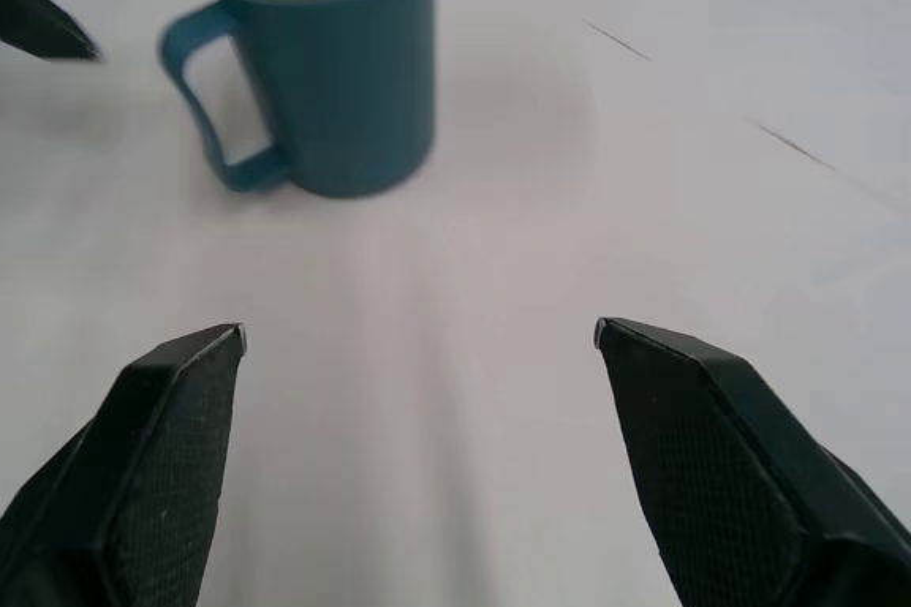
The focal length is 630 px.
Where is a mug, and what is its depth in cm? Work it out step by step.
Location: (361, 108)
Endpoints: (160, 51), (432, 54)
Apparent size = sqrt((432 - 160)^2 + (54 - 51)^2) = 272 px
True size ≈ 9.1 cm
Depth = focal length * true size / apparent size = 630 * 9.1 / 272 = 21.1 cm
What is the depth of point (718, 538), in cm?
6.8
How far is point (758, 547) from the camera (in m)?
0.062
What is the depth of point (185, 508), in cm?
7.4
